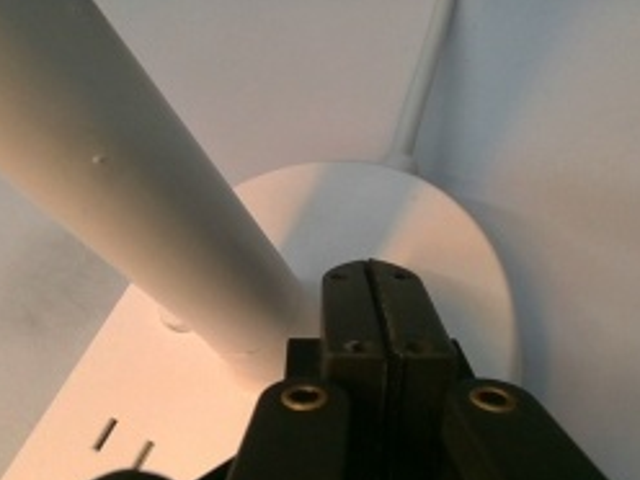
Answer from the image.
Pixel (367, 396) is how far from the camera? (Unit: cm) It's 7.3 cm away.
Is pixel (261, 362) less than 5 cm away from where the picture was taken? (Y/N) N
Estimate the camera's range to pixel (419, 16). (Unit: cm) Maybe 20.5 cm.
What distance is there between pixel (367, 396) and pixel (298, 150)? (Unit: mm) Estimated: 130 mm.
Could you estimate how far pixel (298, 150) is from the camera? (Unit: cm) Estimated at 19.2 cm.
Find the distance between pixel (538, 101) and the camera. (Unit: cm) 16.8 cm, roughly.
